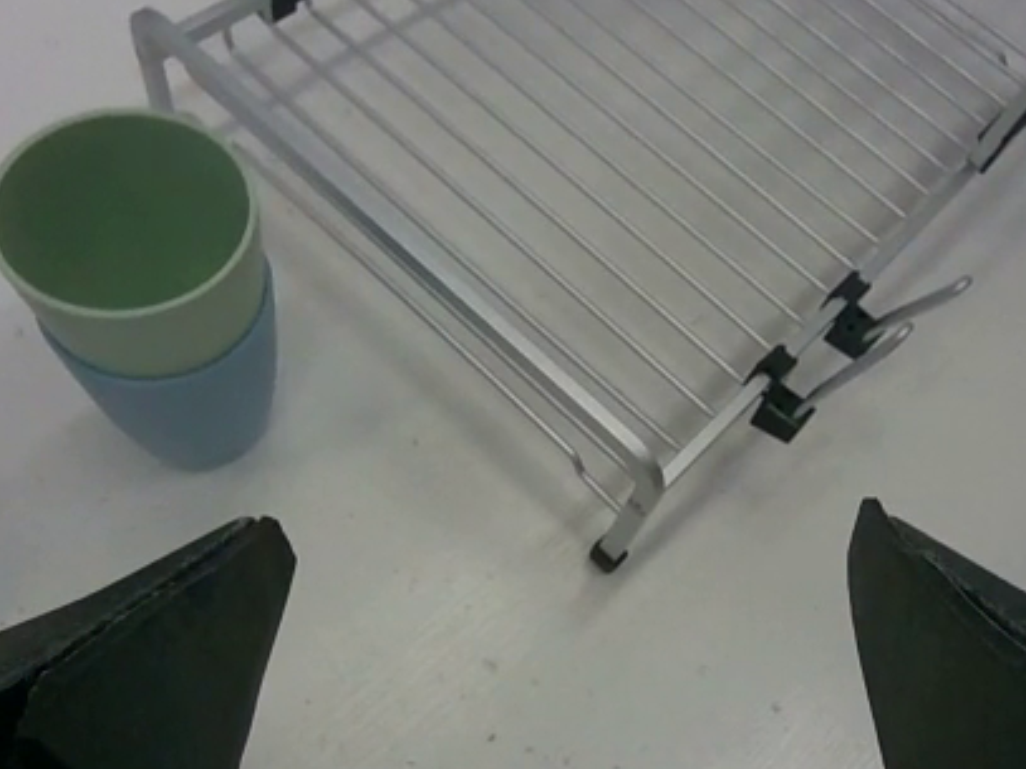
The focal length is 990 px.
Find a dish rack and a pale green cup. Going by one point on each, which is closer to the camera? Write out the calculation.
Dish rack: pixel (613, 102), depth ≈ 56.1 cm
Pale green cup: pixel (122, 215), depth ≈ 34.6 cm
Depths: 34.6 < 56.1
Closer to the camera: pale green cup
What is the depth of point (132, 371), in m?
0.321
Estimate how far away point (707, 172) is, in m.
0.552
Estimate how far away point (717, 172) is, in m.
0.553
